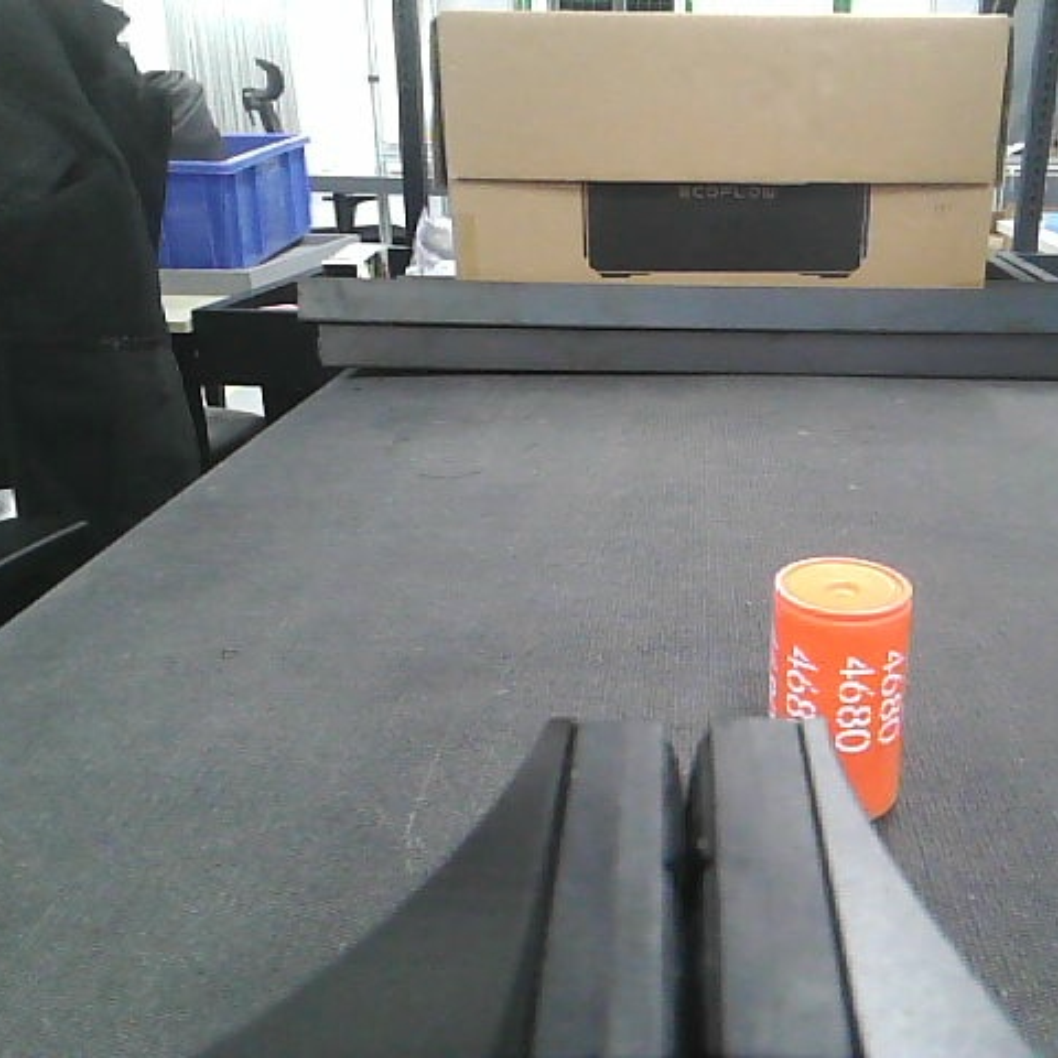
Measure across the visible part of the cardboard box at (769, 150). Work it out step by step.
Physical span ≈ 46.7 cm
Edges: (438, 147), (1000, 153)
Span in the image = √((1000 − 438)² + (153 − 147)²) = 562 px
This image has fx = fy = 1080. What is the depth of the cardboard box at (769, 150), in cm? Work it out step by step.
Depth = focal length × physical span ÷ span in the image = 1080 × 46.7 ÷ 562 = 89.7 cm
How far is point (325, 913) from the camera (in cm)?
32.2
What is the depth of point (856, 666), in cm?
33.9
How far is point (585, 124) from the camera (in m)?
0.866
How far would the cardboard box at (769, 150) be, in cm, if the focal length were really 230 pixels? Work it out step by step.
Depth = focal length × physical span ÷ span in the image = 230 × 46.7 ÷ 562 = 19.1 cm
